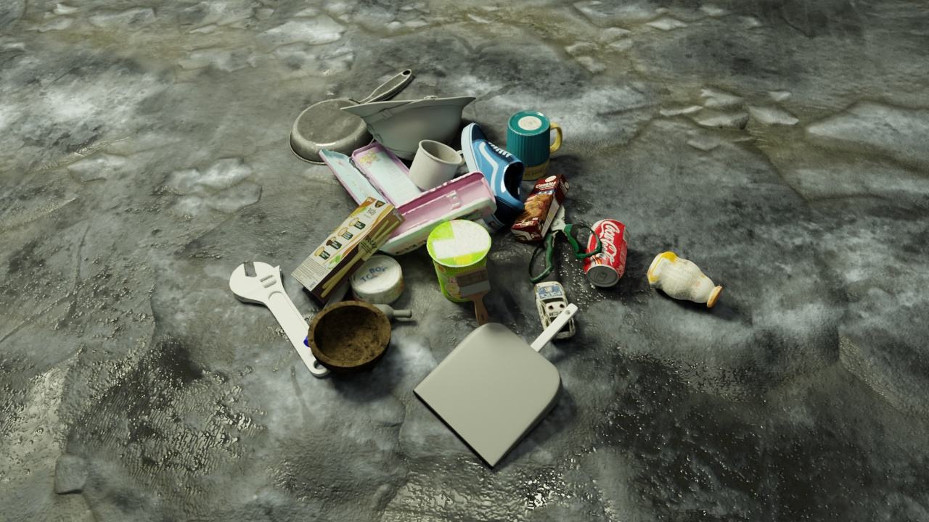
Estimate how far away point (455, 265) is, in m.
1.005
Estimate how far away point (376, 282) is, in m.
1.063
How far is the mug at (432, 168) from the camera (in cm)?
123.7
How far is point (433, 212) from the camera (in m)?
1.052
